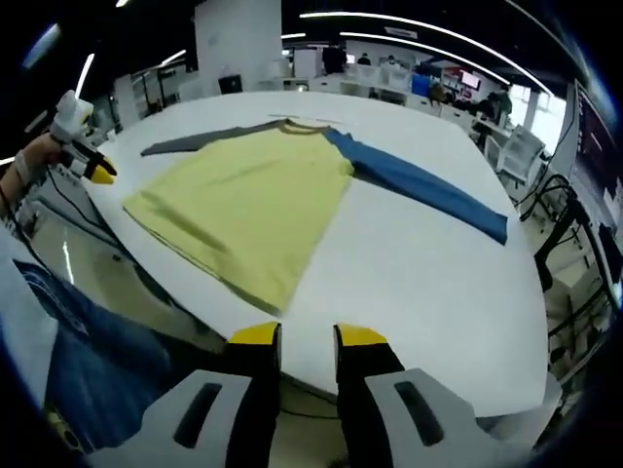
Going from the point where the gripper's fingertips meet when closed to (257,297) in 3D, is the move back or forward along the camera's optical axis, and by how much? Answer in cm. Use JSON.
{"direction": "forward", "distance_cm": 4.5}

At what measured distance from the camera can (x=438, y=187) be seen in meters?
0.299

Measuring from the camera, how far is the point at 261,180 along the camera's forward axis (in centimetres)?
30.1

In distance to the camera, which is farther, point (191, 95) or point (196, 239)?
point (191, 95)

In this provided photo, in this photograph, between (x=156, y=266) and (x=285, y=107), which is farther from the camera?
(x=285, y=107)

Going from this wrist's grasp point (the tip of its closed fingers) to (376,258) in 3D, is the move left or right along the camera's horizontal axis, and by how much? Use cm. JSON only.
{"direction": "right", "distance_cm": 6.0}

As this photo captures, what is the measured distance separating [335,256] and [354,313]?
6.3 cm

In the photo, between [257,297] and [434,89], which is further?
[434,89]

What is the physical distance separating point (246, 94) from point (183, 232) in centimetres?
128.5

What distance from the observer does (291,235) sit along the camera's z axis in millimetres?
226

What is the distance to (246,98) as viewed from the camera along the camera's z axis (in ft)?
3.086

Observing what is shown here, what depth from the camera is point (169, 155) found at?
428 mm

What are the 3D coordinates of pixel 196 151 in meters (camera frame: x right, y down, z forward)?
(-0.274, -0.202, 0.423)

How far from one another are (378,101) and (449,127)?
388 millimetres

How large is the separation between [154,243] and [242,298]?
16.0 centimetres

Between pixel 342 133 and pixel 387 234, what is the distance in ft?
1.134

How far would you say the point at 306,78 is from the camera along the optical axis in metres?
2.016

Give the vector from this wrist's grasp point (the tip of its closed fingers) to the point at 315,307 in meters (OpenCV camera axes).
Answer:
(-0.005, 0.008, 0.043)

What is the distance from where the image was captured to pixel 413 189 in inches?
11.44

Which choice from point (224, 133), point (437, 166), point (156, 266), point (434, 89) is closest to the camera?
point (156, 266)

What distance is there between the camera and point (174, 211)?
250 millimetres

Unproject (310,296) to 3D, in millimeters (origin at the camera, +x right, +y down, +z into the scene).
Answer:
(2, 56, 178)

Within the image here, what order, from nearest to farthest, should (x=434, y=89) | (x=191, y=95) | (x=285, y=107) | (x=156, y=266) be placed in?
(x=156, y=266) → (x=285, y=107) → (x=434, y=89) → (x=191, y=95)

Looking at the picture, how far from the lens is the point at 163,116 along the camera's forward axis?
3.303 feet

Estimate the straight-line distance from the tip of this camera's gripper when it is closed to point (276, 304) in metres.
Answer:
0.056

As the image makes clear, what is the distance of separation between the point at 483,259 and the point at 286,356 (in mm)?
261

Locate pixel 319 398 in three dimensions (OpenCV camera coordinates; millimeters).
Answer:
(9, 121, 117)
